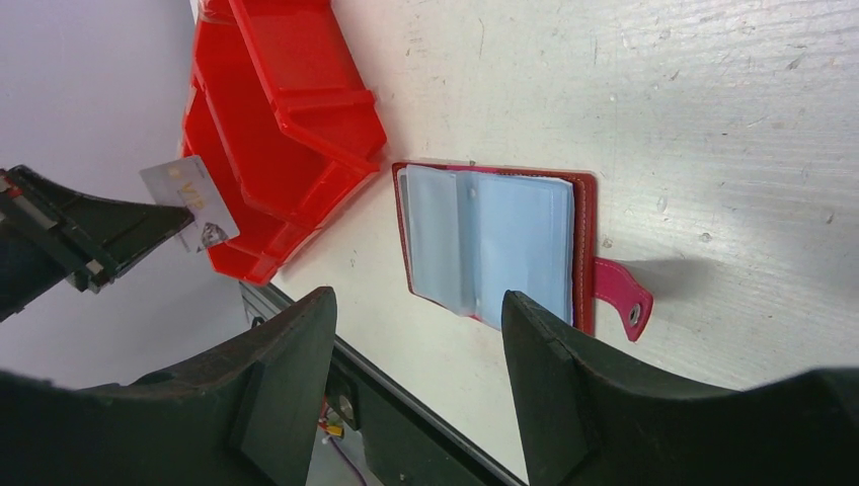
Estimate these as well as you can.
Prompt: State the lateral offset of the silver-grey VIP card with respect to the gripper tips. A rough figure will do. Answer in a sentence.
Response: Laterally, the silver-grey VIP card lies away from the gripper tips by 0.22 meters to the left.

Prompt: how far the card holder at 455,203 from gripper fingers
A rough figure will do. Answer in a sentence.
Response: The separation between the fingertips and the card holder at 455,203 measures 0.13 meters.

Prompt: how much left or right till im lined up with the bright red compartment tray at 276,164
A rough figure will do. Answer in a sentence.
Response: The left/right gap between the gripper fingers and the bright red compartment tray measures 0.13 meters to the left.

Prompt: how much further forward from the jaw tips to the bright red compartment tray
A rough figure will do. Answer in a sentence.
Response: Looking down the gripper's axis, the fingertips are behind the bright red compartment tray by 0.22 meters.

